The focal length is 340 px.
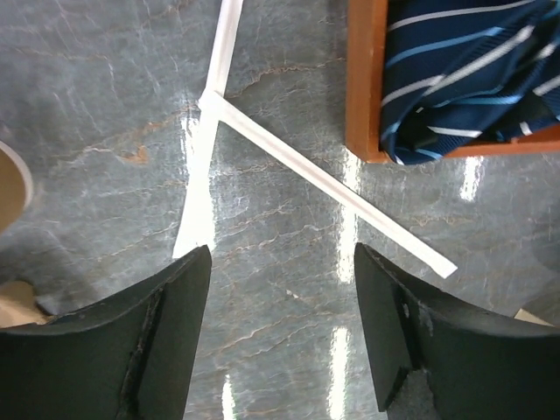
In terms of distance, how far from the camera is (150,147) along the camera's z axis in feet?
0.755

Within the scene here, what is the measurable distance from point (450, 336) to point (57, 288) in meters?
0.292

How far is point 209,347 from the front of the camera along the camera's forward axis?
299 mm

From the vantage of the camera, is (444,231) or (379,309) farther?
(444,231)

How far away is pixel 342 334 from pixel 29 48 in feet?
1.011

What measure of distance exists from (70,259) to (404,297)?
25.5 cm

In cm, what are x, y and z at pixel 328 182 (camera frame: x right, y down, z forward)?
(3.1, -2.1, 24.9)

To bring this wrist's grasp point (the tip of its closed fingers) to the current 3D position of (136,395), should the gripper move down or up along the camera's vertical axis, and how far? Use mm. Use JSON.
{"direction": "down", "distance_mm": 22}

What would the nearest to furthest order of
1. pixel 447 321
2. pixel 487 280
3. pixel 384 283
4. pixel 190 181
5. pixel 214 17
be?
pixel 447 321 → pixel 384 283 → pixel 214 17 → pixel 190 181 → pixel 487 280

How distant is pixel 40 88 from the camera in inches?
8.31

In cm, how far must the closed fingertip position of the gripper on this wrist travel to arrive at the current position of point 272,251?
12.0

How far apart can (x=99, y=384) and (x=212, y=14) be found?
0.676 feet

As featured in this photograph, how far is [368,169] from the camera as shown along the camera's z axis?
0.249m

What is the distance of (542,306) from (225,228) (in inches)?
11.67

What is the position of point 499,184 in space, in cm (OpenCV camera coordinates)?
(16.5, -2.1, 26.2)

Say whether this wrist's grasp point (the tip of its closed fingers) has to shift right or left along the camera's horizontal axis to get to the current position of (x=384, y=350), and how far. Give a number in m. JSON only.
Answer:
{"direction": "right", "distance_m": 0.032}

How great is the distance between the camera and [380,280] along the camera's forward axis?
0.109 meters

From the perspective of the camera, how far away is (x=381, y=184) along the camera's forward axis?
0.833 ft

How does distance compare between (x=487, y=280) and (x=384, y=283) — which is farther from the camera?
(x=487, y=280)

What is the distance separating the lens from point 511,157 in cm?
25.5

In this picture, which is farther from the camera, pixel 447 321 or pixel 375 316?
pixel 375 316

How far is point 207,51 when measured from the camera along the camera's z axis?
8.30 inches

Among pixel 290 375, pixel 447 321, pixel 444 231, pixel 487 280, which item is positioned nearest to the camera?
pixel 447 321

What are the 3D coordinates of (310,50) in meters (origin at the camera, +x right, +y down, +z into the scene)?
(0.016, -0.102, 0.216)

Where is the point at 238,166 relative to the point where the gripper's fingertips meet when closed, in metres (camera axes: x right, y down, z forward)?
(-0.031, -0.050, 0.091)

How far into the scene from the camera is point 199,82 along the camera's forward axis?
217 millimetres

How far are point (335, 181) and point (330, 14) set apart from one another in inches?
4.24
